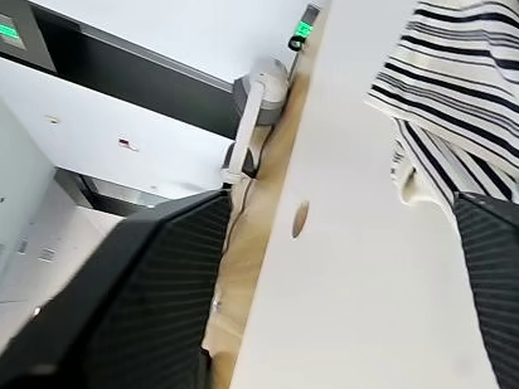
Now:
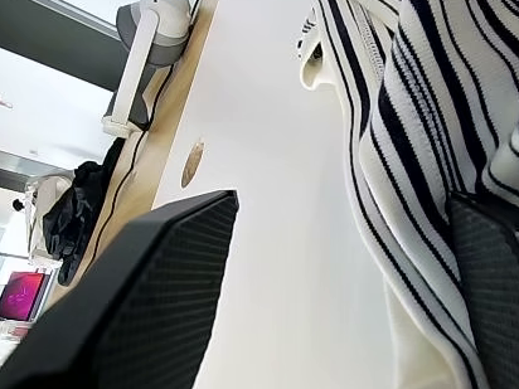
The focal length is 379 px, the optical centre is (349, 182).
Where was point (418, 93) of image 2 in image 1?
moved
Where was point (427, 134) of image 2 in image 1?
moved
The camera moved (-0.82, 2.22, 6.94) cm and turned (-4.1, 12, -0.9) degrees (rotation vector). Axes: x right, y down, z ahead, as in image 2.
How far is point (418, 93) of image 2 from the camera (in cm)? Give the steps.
Match in image 1: it moved, so can't triangulate
Depth by eye ≈ 10.8 cm
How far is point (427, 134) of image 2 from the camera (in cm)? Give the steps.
Match in image 1: it moved, so can't triangulate
Depth by eye ≈ 10.3 cm
